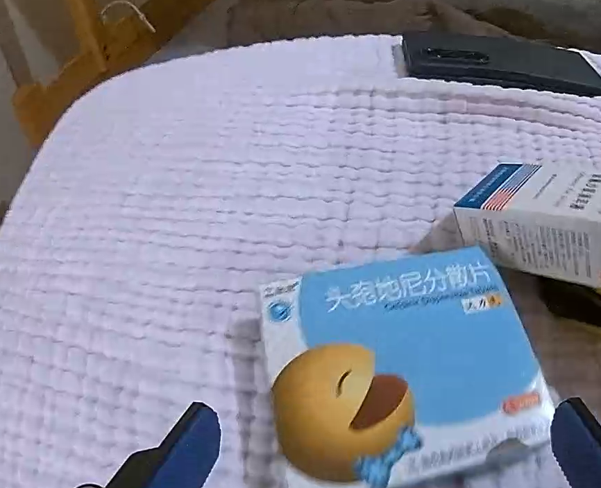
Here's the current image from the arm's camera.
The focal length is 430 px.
Measured from the camera, is the spot at (478, 30) farther than the quilted worktop at pixel (164, 233)? yes
The spot at (529, 387) is how far from the camera, in centimetres? 11.5
Which is the closer of the two, the spot at (468, 52) or the spot at (153, 72)? spot at (468, 52)
Can you tell me which is farther away, the spot at (454, 129) or the spot at (562, 55)? spot at (562, 55)
How far is the spot at (126, 22) from me, looking through this camera, in centimetres? 109.8
Estimate the real-world distance between the quilted worktop at pixel (164, 233) and the spot at (153, 72). (in centimetres) 19.4
